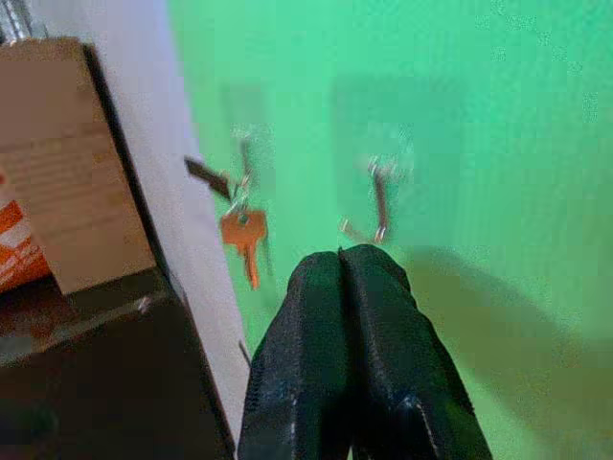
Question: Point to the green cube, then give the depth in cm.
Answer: I don't see the green cube anywhere in the frame.

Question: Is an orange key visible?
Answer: Yep.

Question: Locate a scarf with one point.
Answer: I don't see the scarf anywhere in the frame.

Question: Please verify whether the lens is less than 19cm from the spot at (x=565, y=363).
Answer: Yep.

